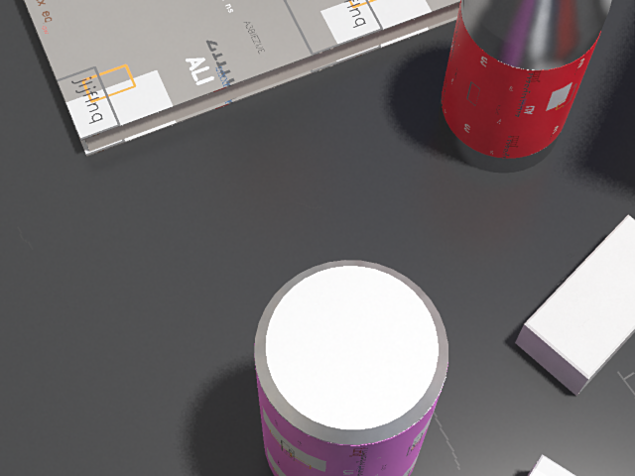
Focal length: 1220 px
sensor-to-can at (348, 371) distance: 16 inches
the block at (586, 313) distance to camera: 20 inches
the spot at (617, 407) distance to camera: 21 inches
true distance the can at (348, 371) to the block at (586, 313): 6 inches
